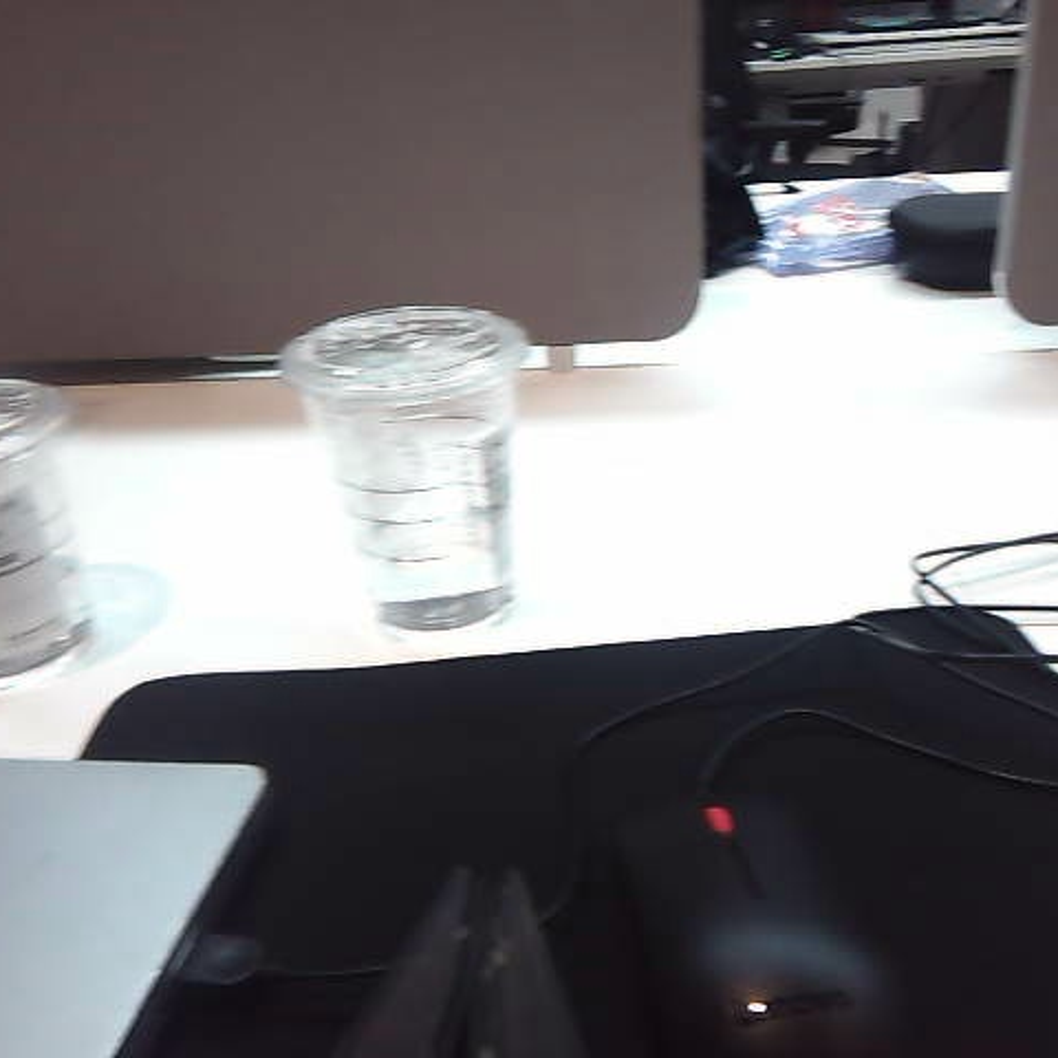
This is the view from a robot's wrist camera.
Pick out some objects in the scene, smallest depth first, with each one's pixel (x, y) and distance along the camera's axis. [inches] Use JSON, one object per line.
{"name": "black computer mouse", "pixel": [752, 951], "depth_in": 9.6}
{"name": "clear plastic cup", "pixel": [413, 406], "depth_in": 14.4}
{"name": "clear plastic bag", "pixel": [843, 225], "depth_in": 37.9}

